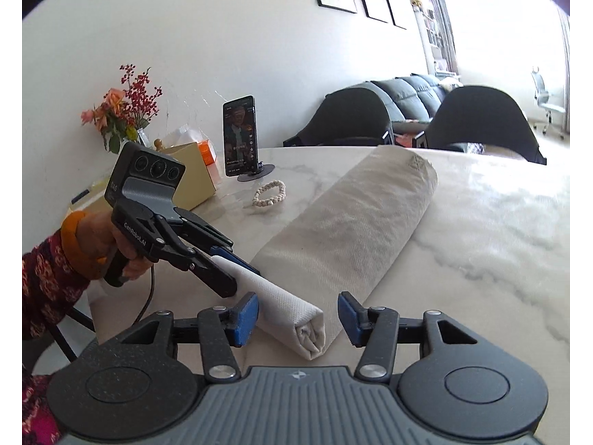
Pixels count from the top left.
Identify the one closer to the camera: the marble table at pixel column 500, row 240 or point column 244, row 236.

the marble table at pixel column 500, row 240

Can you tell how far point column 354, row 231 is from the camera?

0.235 m

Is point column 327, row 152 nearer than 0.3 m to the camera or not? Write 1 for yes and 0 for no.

0

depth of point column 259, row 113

1.092 m

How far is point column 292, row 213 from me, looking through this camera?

0.358 m

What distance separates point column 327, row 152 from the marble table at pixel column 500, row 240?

0.424 m

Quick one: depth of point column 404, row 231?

0.239 m

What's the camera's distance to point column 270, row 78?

1.074 m

